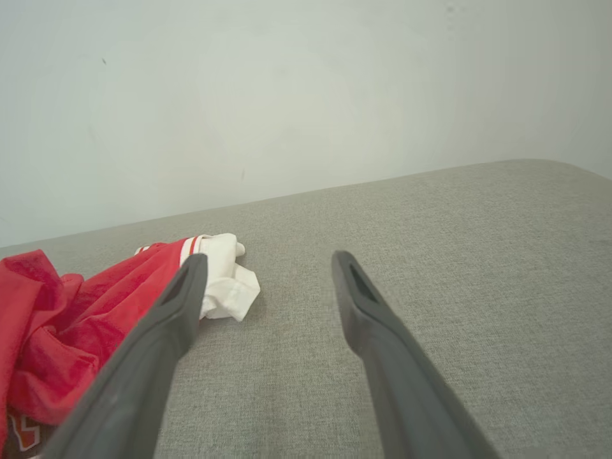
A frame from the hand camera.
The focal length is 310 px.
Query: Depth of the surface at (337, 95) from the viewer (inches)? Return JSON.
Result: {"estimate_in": 22.3}
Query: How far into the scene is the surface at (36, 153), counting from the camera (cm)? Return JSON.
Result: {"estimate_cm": 59.1}
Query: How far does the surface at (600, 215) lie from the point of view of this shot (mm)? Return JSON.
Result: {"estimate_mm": 300}
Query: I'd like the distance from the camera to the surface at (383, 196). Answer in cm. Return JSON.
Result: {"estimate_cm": 40.3}
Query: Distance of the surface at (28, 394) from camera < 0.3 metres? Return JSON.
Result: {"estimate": true}
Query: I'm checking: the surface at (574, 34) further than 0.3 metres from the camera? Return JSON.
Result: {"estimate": true}
